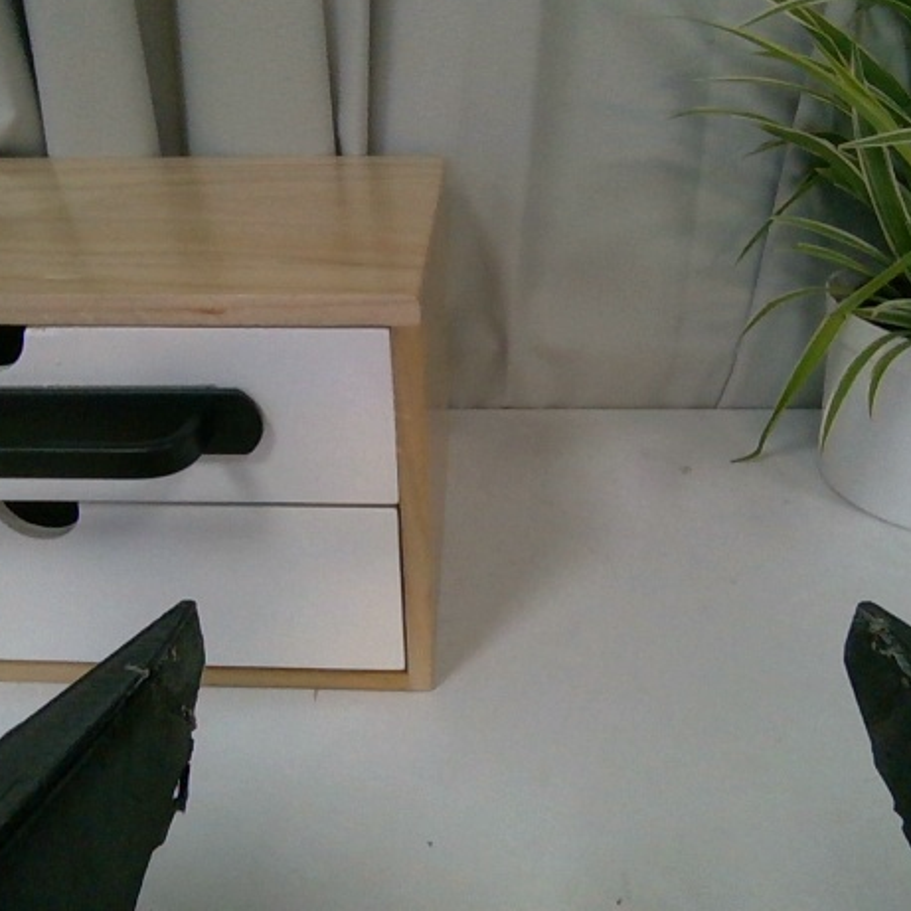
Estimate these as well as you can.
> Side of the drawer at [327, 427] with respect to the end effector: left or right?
left
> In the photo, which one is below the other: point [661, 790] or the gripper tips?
point [661, 790]
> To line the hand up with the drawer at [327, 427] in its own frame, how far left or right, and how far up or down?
left: 55 millimeters, down: 80 millimeters
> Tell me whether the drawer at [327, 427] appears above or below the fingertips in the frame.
above
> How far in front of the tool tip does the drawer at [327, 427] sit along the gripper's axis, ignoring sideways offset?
roughly 197 millimeters
